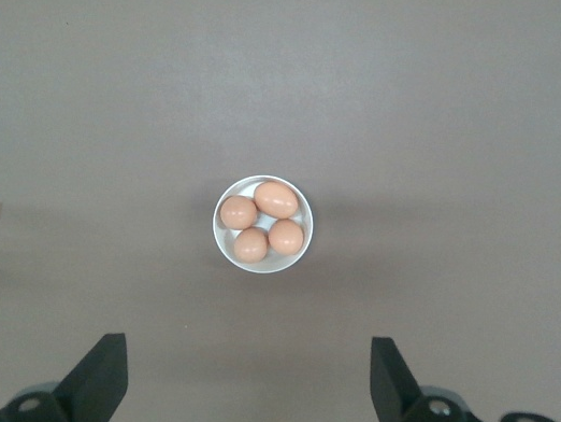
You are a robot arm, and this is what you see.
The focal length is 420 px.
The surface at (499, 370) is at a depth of 57.5 cm.
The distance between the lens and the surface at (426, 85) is 51.0 cm.
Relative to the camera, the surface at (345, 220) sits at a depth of 54.2 cm.
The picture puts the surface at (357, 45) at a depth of 50.3 cm.
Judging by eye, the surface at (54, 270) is 56.3 cm from the camera.
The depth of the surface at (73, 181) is 54.1 cm.
